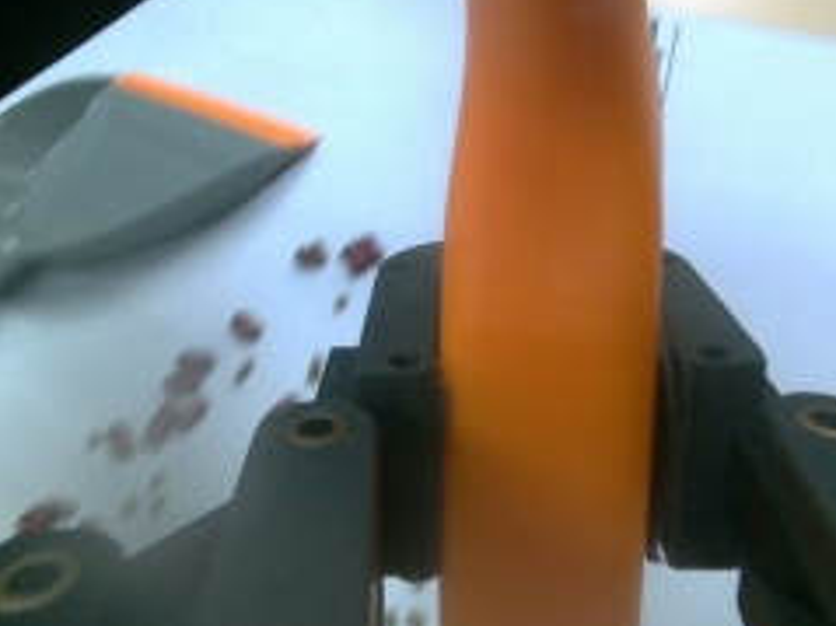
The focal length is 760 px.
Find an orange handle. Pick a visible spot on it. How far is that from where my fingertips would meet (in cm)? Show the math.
Where the fingertips would meet: pixel (517, 301), depth ≈ 11.2 cm
Orange handle: pixel (554, 194), depth ≈ 7.6 cm
Forward = object depth - fingertip depth = 7.6 - 11.2 = -3.6 cm
Right of the fingertips ≈ 0.1 cm
Down from the fingertips ≈ -1.3 cm
Straight-line distance = √(forward² + right² + down²) = √((-3.6)² + 0.1² + (-1.3)²) = 3.8 cm
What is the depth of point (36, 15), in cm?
82.7
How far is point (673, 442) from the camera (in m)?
0.08
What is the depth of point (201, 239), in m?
0.36
